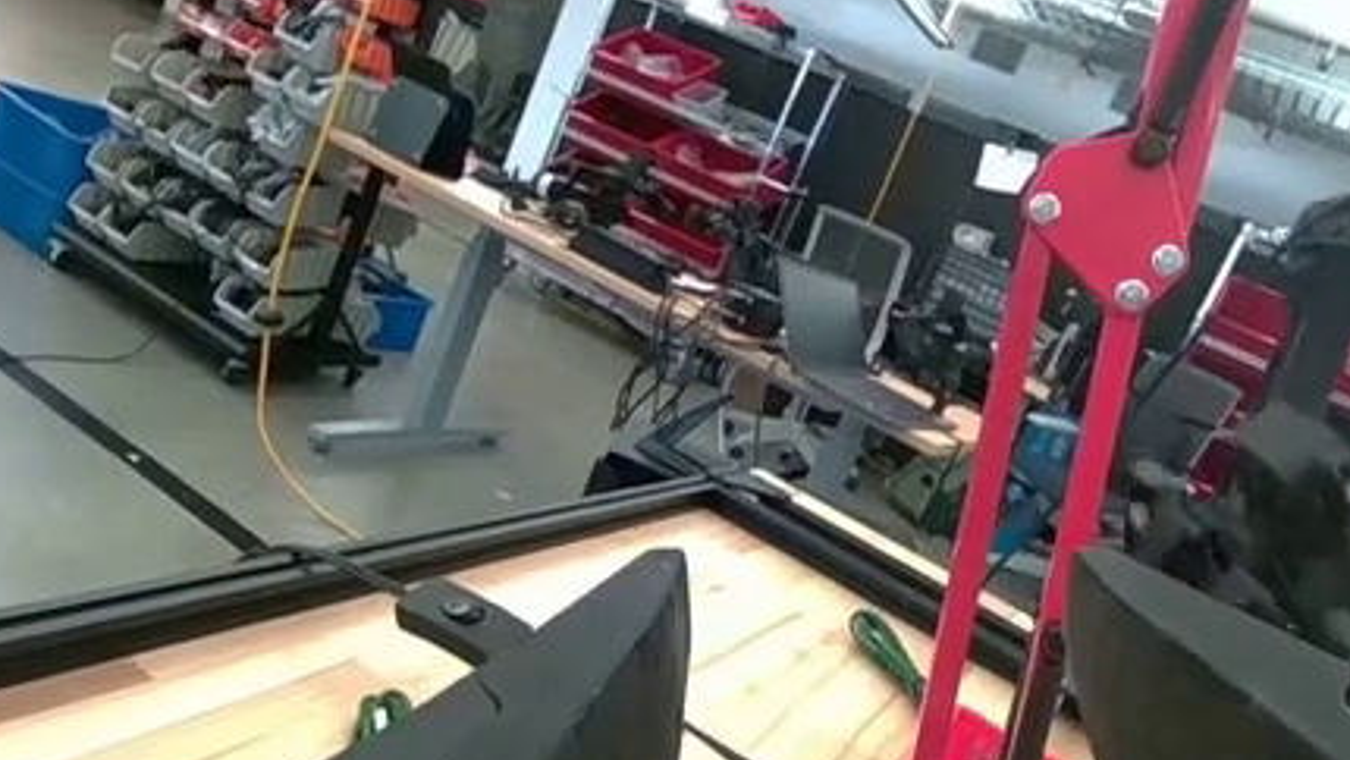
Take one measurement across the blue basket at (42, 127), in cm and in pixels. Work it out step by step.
True size ≈ 46.5 cm
Opposite edges: (14, 236), (50, 96)
Apparent size = √((50 − 14)² + (236 − 96)²) = 145 px
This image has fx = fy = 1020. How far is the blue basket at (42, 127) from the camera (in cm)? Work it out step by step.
Depth = focal length × true size / apparent size = 1020 × 46.5 / 145 = 327.1 cm
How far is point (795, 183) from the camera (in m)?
4.979
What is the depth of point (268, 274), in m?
2.818
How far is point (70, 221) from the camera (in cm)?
316.4
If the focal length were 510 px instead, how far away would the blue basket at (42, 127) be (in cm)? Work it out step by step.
Depth = focal length × true size / apparent size = 510 × 46.5 / 145 = 163.6 cm
